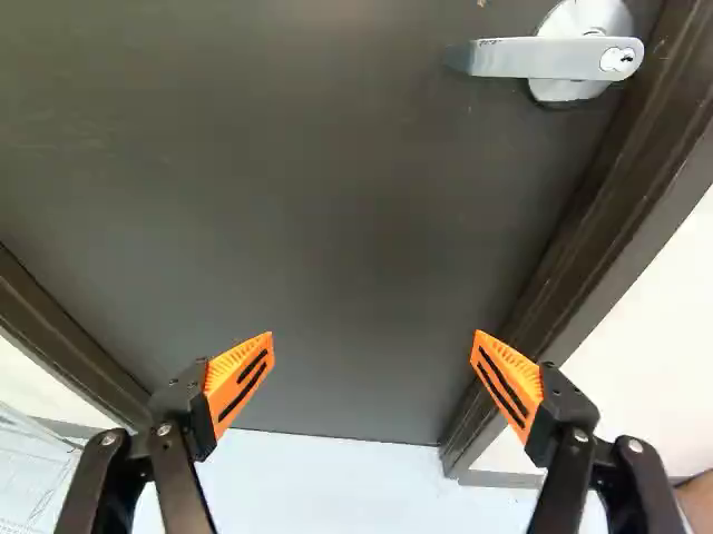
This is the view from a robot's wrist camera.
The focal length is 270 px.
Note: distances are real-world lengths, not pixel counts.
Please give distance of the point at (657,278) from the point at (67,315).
100.8 centimeters
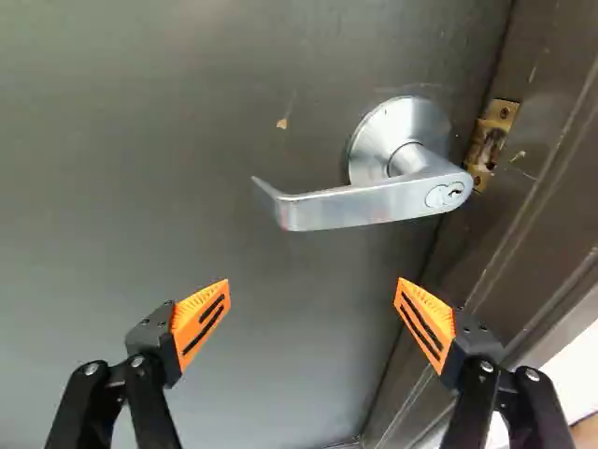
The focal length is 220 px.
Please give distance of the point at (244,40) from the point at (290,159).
7.0 centimeters
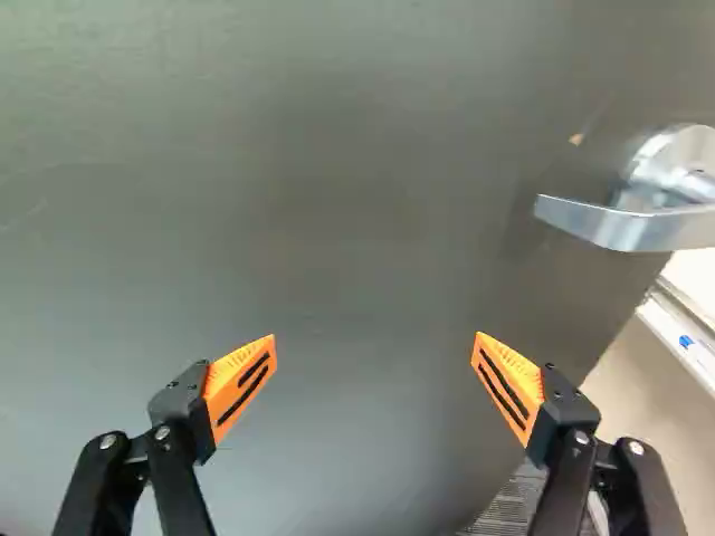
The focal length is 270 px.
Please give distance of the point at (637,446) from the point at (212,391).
17.5 centimeters
